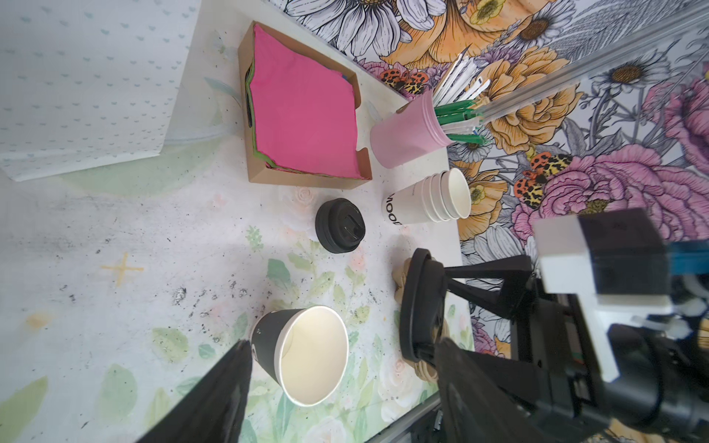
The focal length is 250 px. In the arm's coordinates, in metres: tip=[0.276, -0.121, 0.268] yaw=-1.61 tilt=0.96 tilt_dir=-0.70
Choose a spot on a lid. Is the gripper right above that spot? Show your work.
Lid: pixel (338, 219)
Where the gripper would land: (197, 303)
Error right in the picture ≈ 0.180 m
Error up in the picture ≈ 0.115 m
Picture right, in the arm's axes = (cos(yaw), sin(yaw)) = (cos(-1.61), sin(-1.61)) = (-0.039, -0.999)
Picture up, in the arm's axes = (-sin(yaw), cos(yaw)) = (0.999, -0.039)
Move = error right · picture right + error up · picture up = 0.180 · (-0.039, -0.999) + 0.115 · (0.999, -0.039) = (0.108, -0.184) m
New position = tip + move = (0.276, -0.121) + (0.108, -0.184) = (0.384, -0.305) m
Length of the move = √(0.108² + (-0.184)²) = 0.213 m
Lined up (within 0.02 m)? 0.213 ≥ 0.02, so no
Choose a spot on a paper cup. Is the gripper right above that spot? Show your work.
Paper cup: pixel (454, 183)
Where the gripper would land: (197, 303)
Error right in the picture ≈ 0.348 m
Error up in the picture ≈ 0.180 m
Picture right, in the arm's axes = (cos(yaw), sin(yaw)) = (cos(-1.61), sin(-1.61)) = (-0.039, -0.999)
Picture up, in the arm's axes = (-sin(yaw), cos(yaw)) = (0.999, -0.039)
Move = error right · picture right + error up · picture up = 0.348 · (-0.039, -0.999) + 0.180 · (0.999, -0.039) = (0.166, -0.355) m
New position = tip + move = (0.276, -0.121) + (0.166, -0.355) = (0.442, -0.476) m
Length of the move = √(0.166² + (-0.355)²) = 0.392 m
Lined up (within 0.02 m)? 0.392 ≥ 0.02, so no
